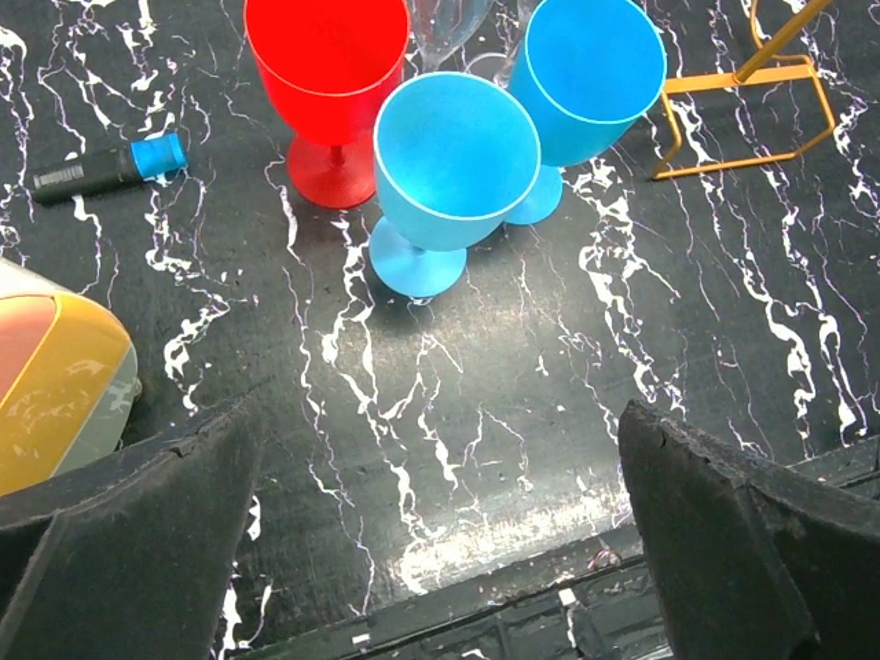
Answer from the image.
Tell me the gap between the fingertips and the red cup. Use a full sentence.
Measured at the fingertips, my distance to the red cup is 0.288 meters.
